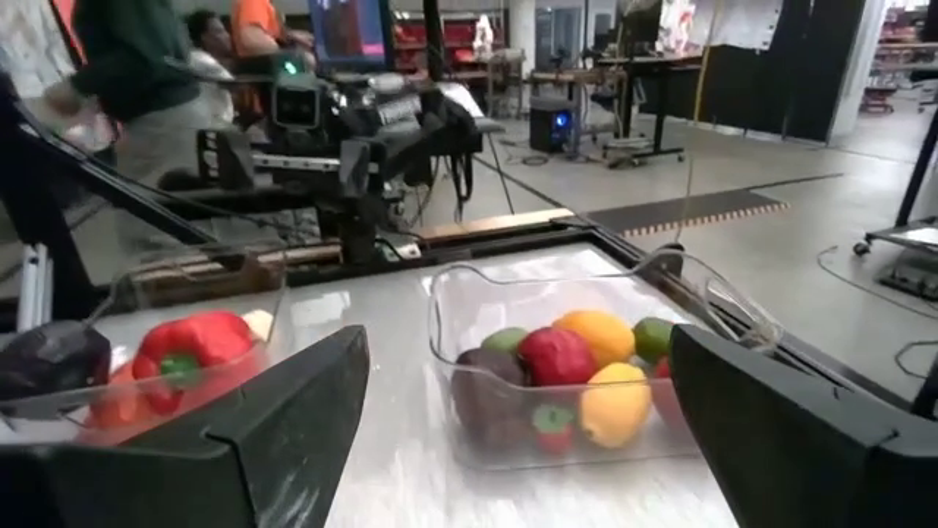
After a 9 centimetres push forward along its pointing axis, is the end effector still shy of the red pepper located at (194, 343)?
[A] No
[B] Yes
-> B
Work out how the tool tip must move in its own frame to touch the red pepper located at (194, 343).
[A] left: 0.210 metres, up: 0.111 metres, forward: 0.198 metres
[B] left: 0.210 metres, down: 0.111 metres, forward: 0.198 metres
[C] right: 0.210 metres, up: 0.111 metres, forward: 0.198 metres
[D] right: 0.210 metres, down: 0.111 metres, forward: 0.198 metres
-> B
